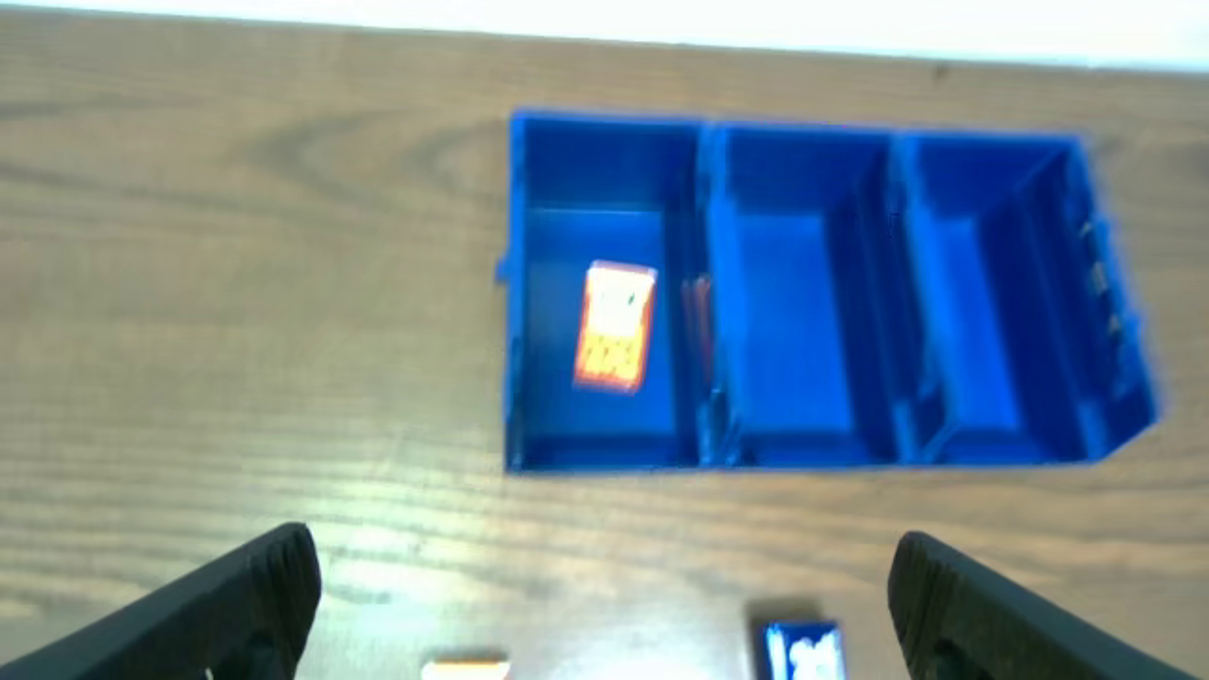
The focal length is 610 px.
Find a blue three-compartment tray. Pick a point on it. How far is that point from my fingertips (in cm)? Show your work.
Where the fingertips would meet: at (592, 568), depth ≈ 9.6 cm
Blue three-compartment tray: at (903, 333), depth ≈ 30.3 cm
Forward = object depth - fingertip depth = 30.3 - 9.6 = 20.7 cm
Right of the fingertips ≈ 15.5 cm
Down from the fingertips ≈ -4.0 cm
Distance = sqrt(forward^2 + right^2 + down^2) = sqrt(20.7^2 + 15.5^2 + (-4.0)^2) = 26.2 cm
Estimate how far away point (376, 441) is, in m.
0.322
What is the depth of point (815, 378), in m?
0.354
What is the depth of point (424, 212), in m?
0.365
